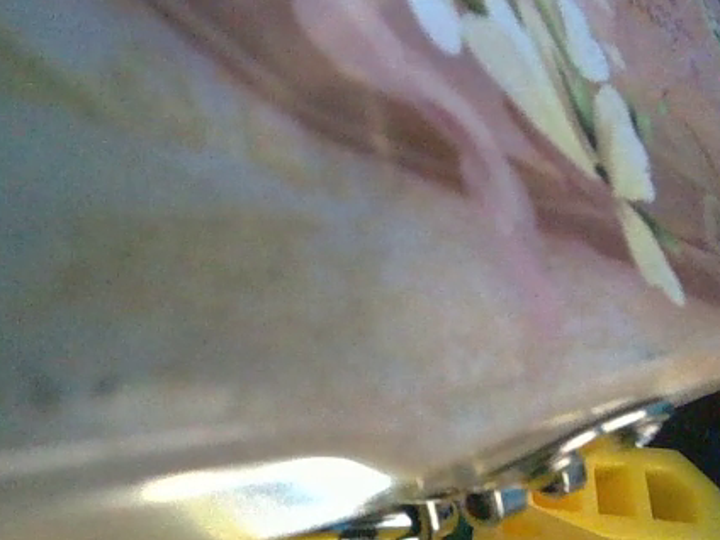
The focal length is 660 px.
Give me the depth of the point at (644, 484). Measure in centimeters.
The camera sees the point at (644, 484) at a depth of 13.0 cm.

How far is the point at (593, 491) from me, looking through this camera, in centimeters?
Relative to the camera, the point at (593, 491) sits at a depth of 13.0 cm.

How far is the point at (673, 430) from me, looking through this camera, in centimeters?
From the viewpoint of this photo, the point at (673, 430) is 14.0 cm away.

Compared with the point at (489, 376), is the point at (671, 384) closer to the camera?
nope

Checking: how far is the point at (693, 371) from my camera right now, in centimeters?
By my estimate, the point at (693, 371) is 8.8 cm from the camera.

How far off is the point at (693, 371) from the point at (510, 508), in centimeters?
Taking depth into account, the point at (510, 508) and the point at (693, 371) are 3.4 cm apart.

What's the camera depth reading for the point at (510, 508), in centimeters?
The distance from the camera to the point at (510, 508) is 7.3 cm.

